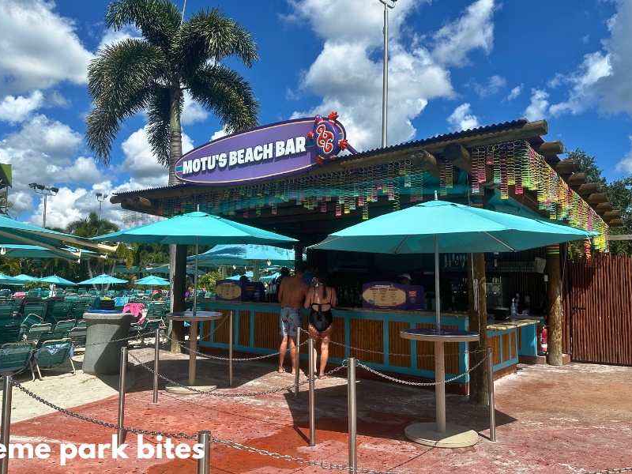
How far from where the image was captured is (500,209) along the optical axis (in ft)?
26.4

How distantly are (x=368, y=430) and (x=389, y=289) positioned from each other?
2993 millimetres

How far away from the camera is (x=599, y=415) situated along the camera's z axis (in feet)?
19.0

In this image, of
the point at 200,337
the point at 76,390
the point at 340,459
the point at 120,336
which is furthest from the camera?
the point at 200,337

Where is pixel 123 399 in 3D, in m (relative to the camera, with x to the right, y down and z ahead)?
(-1.87, 1.58, 4.66)

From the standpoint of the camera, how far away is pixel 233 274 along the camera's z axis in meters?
37.5

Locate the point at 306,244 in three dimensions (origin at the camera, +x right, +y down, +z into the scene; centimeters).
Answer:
(-27, 20, 1298)

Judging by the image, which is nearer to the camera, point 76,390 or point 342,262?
point 76,390

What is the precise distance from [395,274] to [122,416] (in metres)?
8.15

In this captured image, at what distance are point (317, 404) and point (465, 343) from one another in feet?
7.83

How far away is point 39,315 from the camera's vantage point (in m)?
12.6

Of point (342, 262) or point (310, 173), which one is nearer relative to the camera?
point (310, 173)

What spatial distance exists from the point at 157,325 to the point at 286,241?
5798 mm

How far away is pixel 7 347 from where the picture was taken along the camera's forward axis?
7626 mm

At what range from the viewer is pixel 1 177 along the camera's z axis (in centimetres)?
5429

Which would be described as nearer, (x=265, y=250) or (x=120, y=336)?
(x=120, y=336)

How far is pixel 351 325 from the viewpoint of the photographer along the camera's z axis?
8222 mm

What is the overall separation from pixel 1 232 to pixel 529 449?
7.55 metres

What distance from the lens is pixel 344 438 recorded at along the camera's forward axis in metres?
4.81

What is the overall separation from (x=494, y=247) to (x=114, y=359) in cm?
637

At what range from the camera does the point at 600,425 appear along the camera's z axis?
17.7 feet

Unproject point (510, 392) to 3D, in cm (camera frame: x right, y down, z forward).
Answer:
(281, 224, 701)

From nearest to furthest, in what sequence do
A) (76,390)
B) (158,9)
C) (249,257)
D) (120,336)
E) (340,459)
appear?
(340,459), (76,390), (120,336), (249,257), (158,9)
